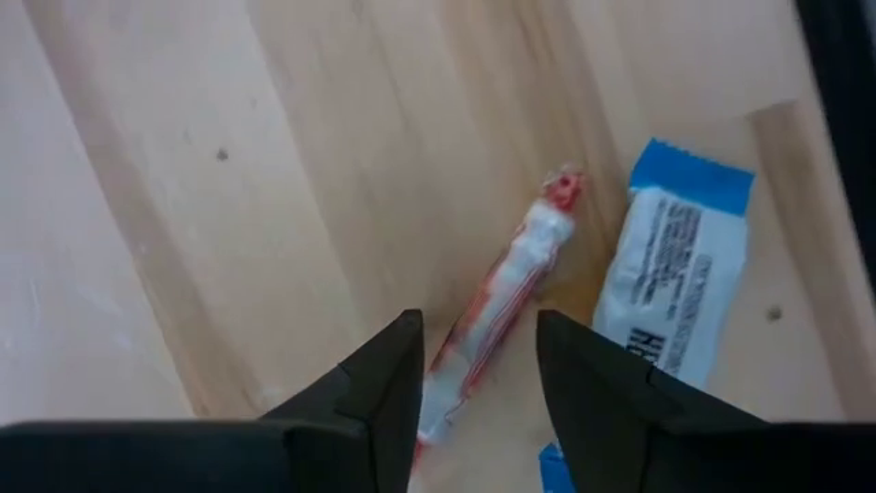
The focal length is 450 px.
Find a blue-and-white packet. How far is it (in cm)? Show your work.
Position in the image: (674, 280)
Opposite edges: (618, 247), (741, 281)
Size in the image = sqrt((741 - 618)^2 + (281 - 247)^2) = 128 px
True size: about 3.3 cm
Depth = focal length * true size / size in the image = 450 * 3.3 / 128 = 11.6 cm
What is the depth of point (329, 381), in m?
0.068
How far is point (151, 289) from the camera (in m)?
0.104
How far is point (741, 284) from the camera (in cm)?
12.3
